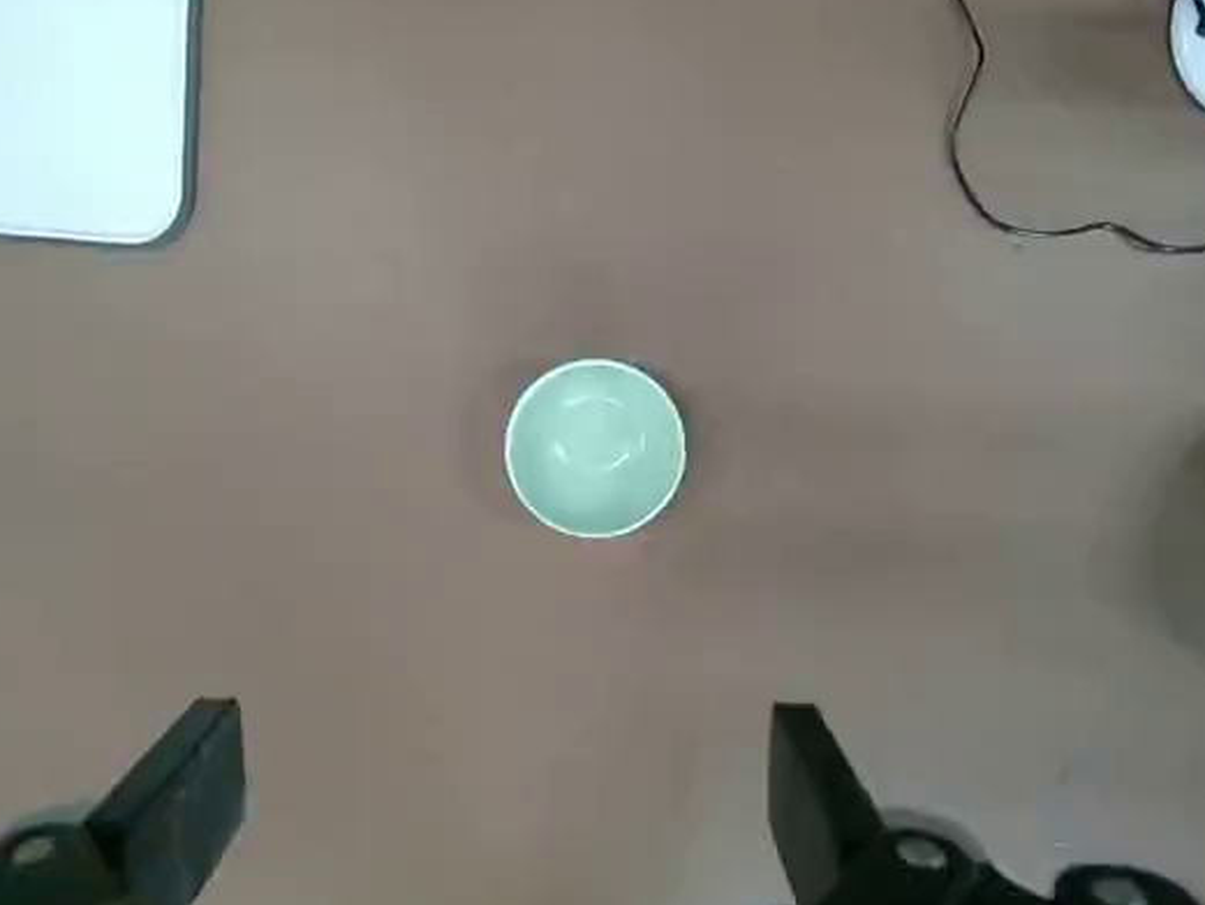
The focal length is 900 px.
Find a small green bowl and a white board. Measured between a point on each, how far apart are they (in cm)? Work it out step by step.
Small green bowl: at (593, 443), depth: about 63.8 cm
White board: at (8, 21), depth: about 62.2 cm
Gap in the image plane: about 50.5 cm
Depth gap = 63.8 - 62.2 = 1.6 cm
Total distance = sqrt(gap in the image plane^2 + depth gap^2) = sqrt(50.5^2 + 1.6^2) = 50.5 cm
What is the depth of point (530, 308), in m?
0.64
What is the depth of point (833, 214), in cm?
62.5
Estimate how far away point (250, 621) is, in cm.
67.9
